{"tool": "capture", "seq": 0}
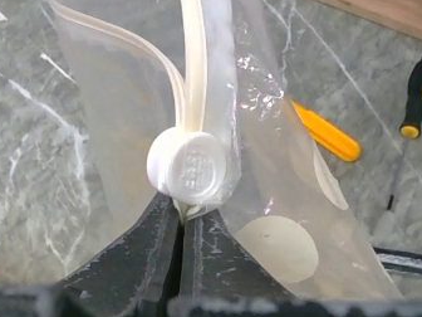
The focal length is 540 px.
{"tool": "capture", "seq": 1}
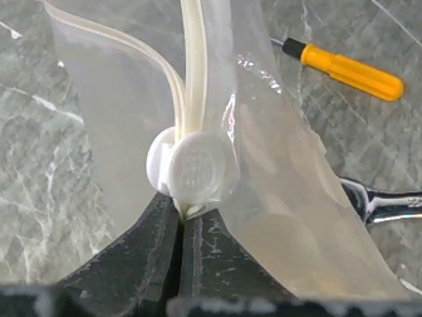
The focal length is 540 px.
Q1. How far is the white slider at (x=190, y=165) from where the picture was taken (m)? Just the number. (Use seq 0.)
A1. 0.128

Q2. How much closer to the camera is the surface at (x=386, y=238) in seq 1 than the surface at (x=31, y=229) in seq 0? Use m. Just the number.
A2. 0.061

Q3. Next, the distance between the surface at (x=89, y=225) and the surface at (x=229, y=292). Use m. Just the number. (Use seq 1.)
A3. 0.357

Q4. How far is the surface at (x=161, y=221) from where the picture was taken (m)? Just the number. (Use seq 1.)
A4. 0.113

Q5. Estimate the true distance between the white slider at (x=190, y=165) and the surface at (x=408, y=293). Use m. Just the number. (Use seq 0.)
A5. 0.323

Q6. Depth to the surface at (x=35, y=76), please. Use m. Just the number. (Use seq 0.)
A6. 0.500

